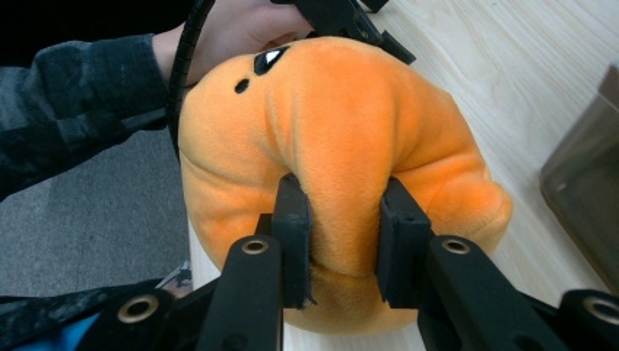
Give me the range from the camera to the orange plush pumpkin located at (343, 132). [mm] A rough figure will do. 81
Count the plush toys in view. One
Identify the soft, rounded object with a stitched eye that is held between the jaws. It is an orange plush toy.
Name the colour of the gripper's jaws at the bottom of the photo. Black
